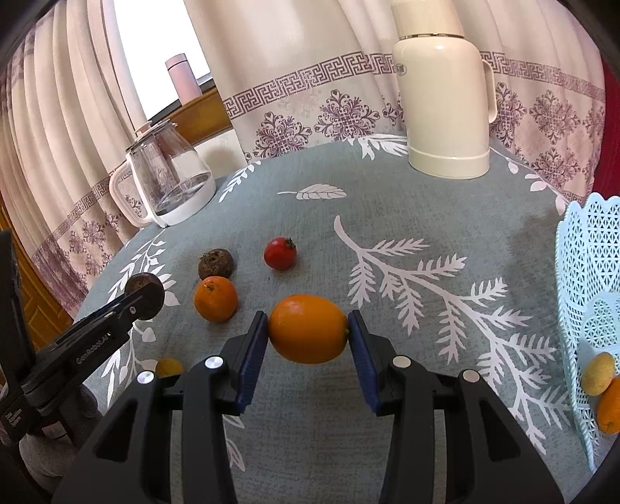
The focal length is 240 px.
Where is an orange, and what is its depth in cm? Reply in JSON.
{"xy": [309, 331], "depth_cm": 10.4}
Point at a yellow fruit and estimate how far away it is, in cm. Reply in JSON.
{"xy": [169, 366], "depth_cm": 14.7}
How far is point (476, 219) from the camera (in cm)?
18.5
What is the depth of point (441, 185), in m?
0.243
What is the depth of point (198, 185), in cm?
41.1
